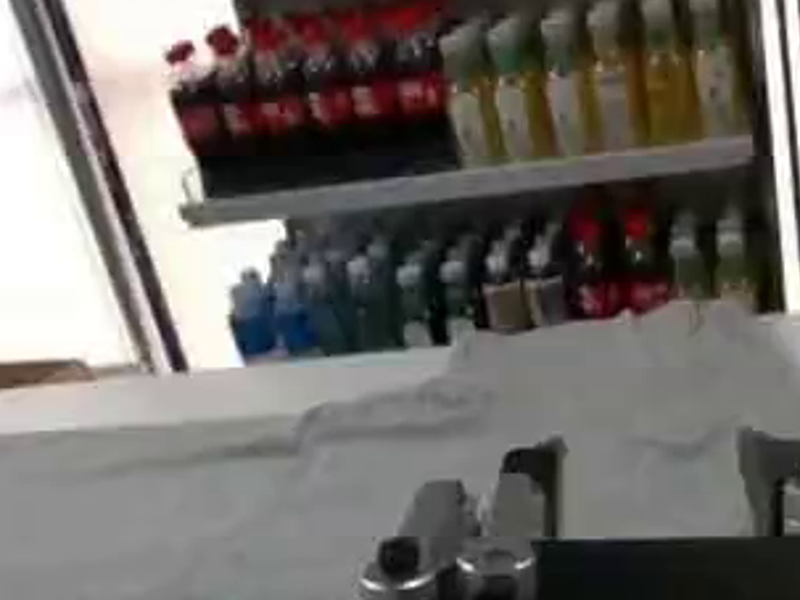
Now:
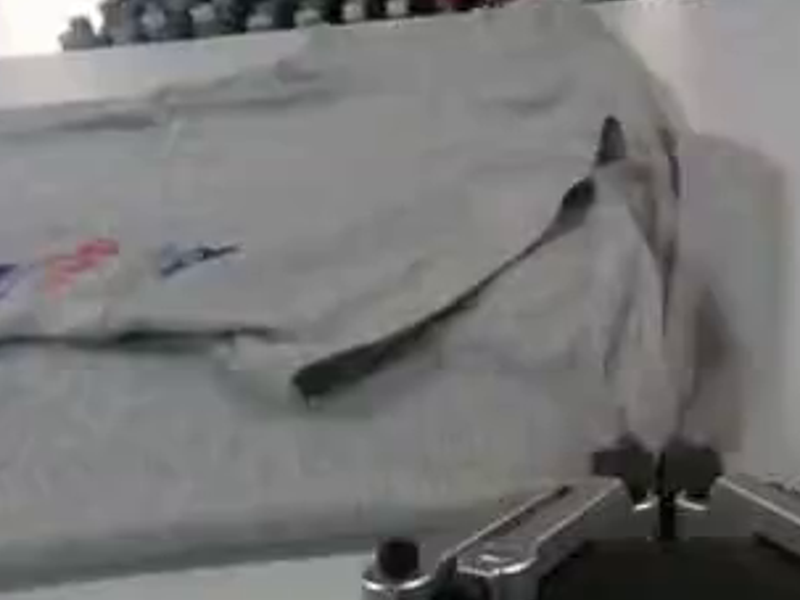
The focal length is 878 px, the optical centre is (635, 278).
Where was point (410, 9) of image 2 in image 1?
[553, 264]
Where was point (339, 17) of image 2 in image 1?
[483, 271]
